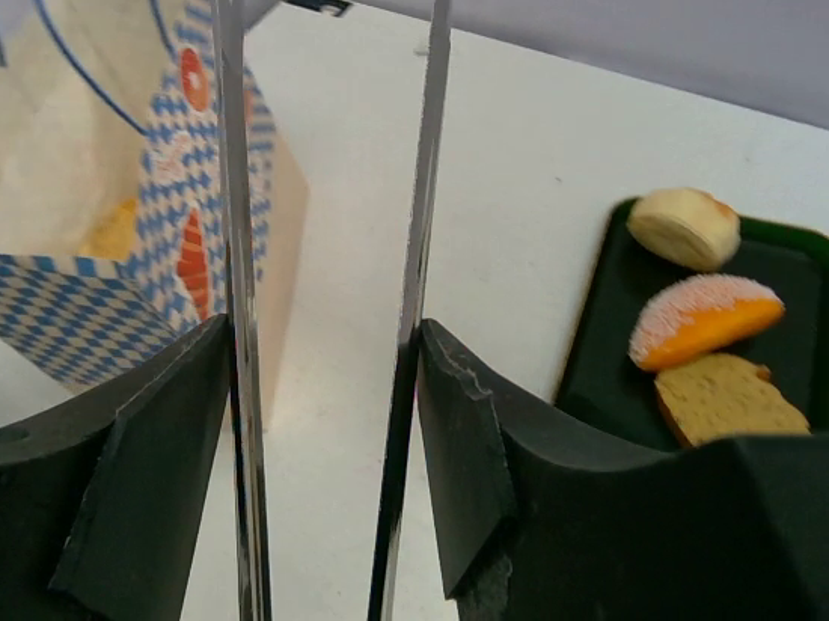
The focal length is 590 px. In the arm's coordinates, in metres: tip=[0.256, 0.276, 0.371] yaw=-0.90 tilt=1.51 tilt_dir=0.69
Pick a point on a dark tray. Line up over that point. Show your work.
Dark tray: at (603, 391)
Spot straight below the gripper: (446, 566)
Error right in the image ≈ 0.136 m
Error up in the image ≈ 0.123 m
Image right, in the arm's axes = (cos(yaw), sin(yaw)) = (cos(-0.90), sin(-0.90)) = (0.622, -0.783)
Image up, in the arm's axes = (-sin(yaw), cos(yaw)) = (0.783, 0.622)
Move = error right · image right + error up · image up = 0.136 · (0.622, -0.783) + 0.123 · (0.783, 0.622) = (0.181, -0.030) m
Goal = tip + move = (0.256, 0.276) + (0.181, -0.030) = (0.437, 0.246) m
Length of the move = √(0.181² + (-0.030)²) = 0.183 m
Lined up before moving (within 0.02 m)? 0.183 ≥ 0.02, so no
